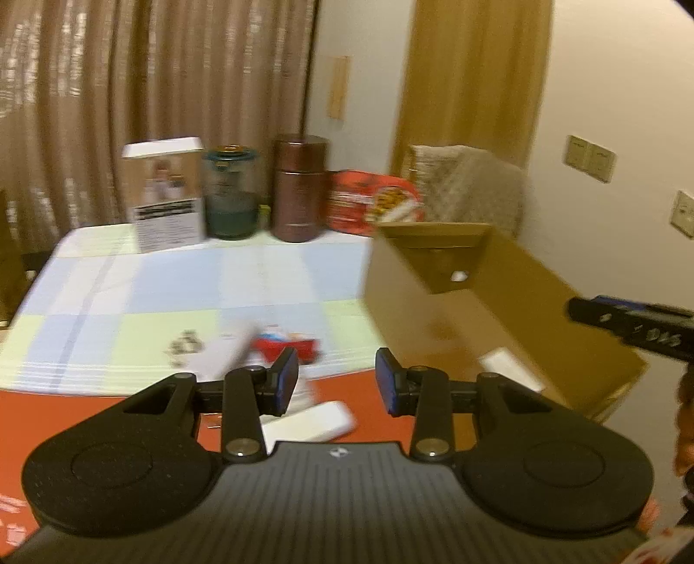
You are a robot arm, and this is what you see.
Prompt: How far does the camera sit from the red snack bag? (Unit: mm)
Response: 644

Prompt: Any idea how wide the brown canister is? (Unit: mm)
Response: 102

Prompt: Which sits in front relative to the camera, the brown canister or the cardboard box located at (x=162, y=195)?
Response: cardboard box

Prompt: Give an estimate of the distance between the brown canister located at (x=299, y=191) and the red snack bag located at (x=362, y=200). (Unit: mm)
Response: 140

